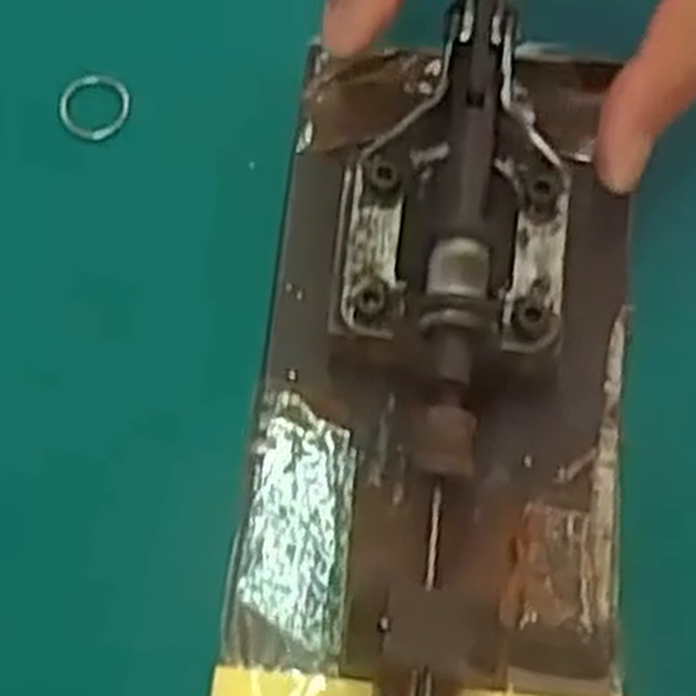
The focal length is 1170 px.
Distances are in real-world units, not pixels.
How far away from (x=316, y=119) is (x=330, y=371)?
7.7 centimetres

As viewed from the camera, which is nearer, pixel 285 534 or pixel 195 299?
pixel 285 534

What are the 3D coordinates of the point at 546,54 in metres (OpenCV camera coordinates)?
(0.058, -0.086, 0.359)

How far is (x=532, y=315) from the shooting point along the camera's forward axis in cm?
30.1

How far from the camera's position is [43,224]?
347 mm

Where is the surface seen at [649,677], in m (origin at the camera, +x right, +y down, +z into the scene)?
(0.077, 0.084, 0.295)

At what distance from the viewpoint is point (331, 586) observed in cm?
30.2

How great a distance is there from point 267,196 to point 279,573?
0.383 feet

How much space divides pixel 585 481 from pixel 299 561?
79 mm

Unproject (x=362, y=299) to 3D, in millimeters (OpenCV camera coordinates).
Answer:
(4, -12, 304)

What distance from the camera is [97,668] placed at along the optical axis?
308 mm

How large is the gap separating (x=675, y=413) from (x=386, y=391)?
8.0cm

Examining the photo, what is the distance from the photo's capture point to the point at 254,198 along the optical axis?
0.358 metres

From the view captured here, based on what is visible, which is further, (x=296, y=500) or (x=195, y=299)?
(x=195, y=299)

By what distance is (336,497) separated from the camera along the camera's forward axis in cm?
31.1

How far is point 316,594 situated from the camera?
11.86 inches

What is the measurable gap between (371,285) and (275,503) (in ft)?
0.206

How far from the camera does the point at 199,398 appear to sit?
338mm

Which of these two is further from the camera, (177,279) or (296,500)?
(177,279)

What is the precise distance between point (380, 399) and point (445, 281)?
0.184 feet

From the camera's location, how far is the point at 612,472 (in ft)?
1.023
